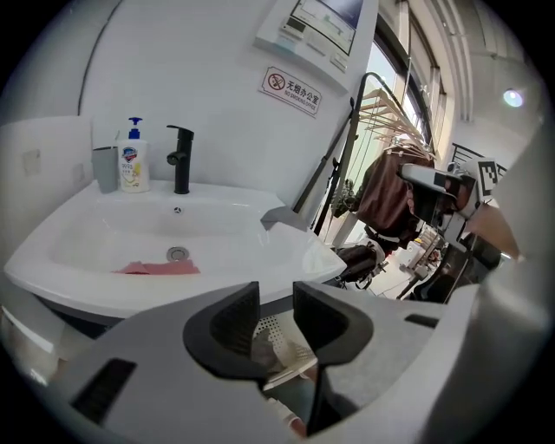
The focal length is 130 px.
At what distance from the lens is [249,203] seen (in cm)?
41.5

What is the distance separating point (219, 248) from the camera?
36.5 centimetres

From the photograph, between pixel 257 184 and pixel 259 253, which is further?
pixel 257 184

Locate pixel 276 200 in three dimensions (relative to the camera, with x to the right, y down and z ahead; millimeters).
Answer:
(1, -73, 504)

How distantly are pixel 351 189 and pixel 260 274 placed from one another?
0.610m

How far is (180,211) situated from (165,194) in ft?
0.230

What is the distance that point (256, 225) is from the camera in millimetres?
401

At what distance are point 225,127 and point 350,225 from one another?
1575 mm

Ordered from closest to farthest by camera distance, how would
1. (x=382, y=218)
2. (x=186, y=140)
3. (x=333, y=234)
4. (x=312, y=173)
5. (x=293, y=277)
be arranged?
(x=293, y=277)
(x=186, y=140)
(x=312, y=173)
(x=382, y=218)
(x=333, y=234)

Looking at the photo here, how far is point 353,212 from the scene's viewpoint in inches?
46.35

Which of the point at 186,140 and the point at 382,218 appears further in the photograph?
the point at 382,218

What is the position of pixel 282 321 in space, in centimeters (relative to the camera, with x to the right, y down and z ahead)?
(2.0, 32.5, 35.5)

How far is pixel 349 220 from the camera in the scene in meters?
1.444

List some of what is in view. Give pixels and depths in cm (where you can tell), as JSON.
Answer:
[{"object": "grey cloth", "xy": [259, 349]}, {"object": "black tap", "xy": [179, 159]}, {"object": "white sink", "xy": [78, 252]}, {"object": "white perforated basket", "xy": [290, 342]}, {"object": "grey towel", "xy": [284, 217], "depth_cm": 39.5}, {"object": "pink towel", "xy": [159, 267]}]

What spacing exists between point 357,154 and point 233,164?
101.1 cm

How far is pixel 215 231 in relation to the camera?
1.262ft

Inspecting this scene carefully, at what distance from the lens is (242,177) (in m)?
0.486

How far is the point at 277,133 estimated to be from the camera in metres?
0.450
